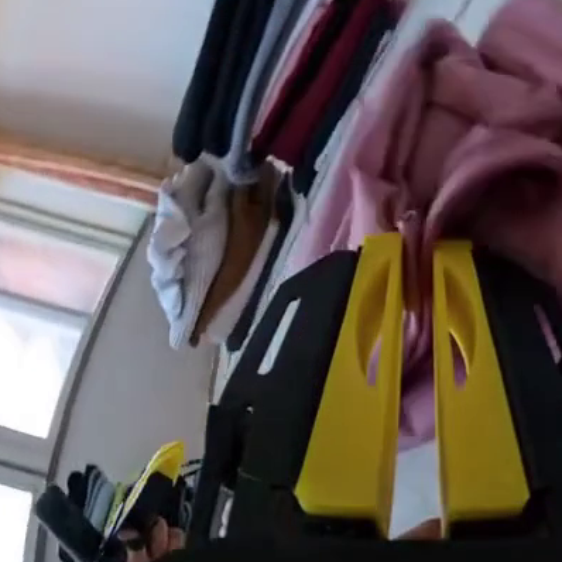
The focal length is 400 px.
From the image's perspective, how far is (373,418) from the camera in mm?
70

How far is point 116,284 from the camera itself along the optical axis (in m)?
1.500

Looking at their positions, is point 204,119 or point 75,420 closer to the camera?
point 204,119

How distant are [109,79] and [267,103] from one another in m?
1.599

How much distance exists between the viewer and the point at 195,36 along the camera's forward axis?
5.197ft

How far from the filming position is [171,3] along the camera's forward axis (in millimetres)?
1492

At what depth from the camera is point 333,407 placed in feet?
0.244

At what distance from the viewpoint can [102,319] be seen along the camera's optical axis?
4.540ft

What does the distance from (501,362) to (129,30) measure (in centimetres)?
199.6

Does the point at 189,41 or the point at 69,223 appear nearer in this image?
the point at 189,41

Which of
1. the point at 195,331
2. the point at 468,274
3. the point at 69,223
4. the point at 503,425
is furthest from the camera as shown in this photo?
the point at 69,223

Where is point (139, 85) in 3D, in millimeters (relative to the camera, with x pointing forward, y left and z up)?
(1713, 698, 862)

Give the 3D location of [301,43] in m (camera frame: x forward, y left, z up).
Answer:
(0.420, -0.007, 0.271)

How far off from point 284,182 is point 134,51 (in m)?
1.402

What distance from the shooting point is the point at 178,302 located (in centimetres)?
67.2

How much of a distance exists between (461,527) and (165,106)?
2006mm

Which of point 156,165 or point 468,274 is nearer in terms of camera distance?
point 468,274

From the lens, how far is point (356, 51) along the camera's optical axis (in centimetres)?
42.0

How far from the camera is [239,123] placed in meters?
0.485

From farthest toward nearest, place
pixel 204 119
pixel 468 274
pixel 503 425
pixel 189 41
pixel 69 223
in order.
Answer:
1. pixel 69 223
2. pixel 189 41
3. pixel 204 119
4. pixel 468 274
5. pixel 503 425

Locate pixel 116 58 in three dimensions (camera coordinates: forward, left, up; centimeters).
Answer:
(163.1, 80.4, 96.0)

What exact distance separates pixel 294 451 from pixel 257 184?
625 millimetres

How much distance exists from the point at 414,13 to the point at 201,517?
44.6cm
